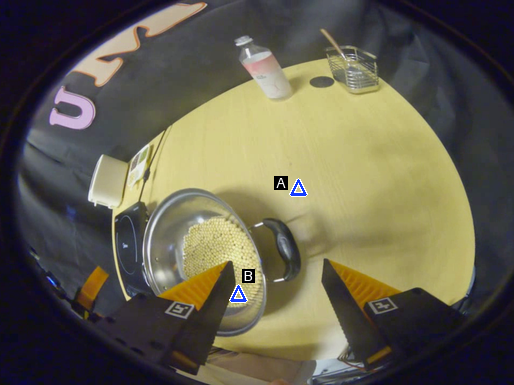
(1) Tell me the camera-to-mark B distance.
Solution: approx. 24.4 centimeters
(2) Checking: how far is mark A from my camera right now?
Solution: approx. 25.0 centimeters
